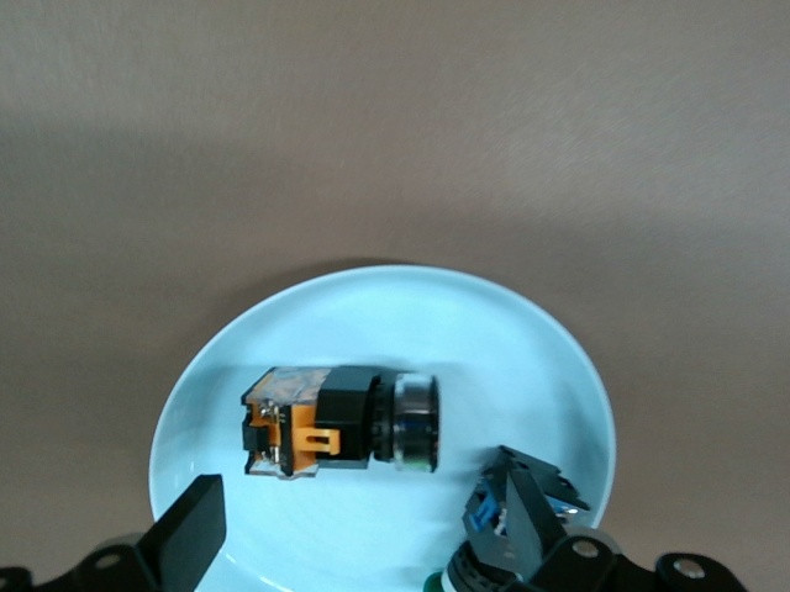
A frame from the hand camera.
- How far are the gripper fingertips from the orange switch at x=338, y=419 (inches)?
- Approx. 1.0 in.
